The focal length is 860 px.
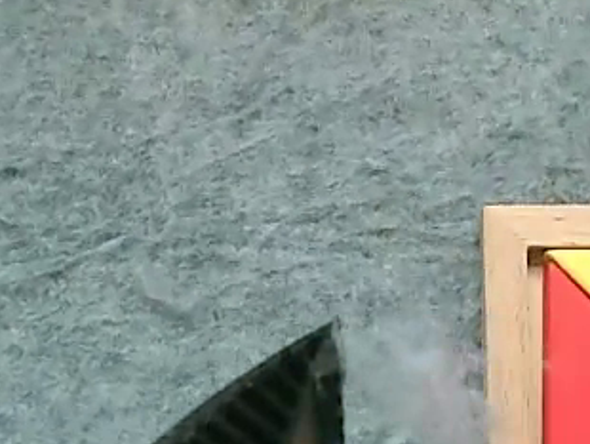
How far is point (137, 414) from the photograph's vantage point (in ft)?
0.65

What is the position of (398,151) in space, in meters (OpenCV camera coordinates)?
(0.025, -0.017, 0.202)

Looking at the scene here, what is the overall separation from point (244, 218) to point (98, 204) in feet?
0.12

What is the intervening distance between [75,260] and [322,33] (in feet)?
0.26

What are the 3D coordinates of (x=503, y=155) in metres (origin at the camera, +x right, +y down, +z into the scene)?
(0.049, -0.016, 0.198)

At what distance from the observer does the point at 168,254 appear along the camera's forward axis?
8.07 inches

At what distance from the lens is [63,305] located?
0.21 m

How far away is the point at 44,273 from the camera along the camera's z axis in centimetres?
20.8

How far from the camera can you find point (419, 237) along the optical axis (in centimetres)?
19.8

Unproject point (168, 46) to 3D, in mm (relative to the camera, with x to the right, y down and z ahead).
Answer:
(-31, -43, 215)

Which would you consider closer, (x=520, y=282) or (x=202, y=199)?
(x=520, y=282)

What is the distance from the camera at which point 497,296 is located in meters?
0.18

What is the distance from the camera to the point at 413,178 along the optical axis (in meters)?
0.20

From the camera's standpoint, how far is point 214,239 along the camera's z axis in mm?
204

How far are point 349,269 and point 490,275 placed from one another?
33 millimetres

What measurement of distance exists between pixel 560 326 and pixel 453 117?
5.6cm

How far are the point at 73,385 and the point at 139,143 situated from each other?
0.06 meters

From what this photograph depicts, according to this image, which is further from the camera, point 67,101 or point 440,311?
point 67,101

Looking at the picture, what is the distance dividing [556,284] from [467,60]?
0.06 metres

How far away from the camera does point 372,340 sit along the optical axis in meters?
0.20

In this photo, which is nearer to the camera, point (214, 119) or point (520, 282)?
point (520, 282)
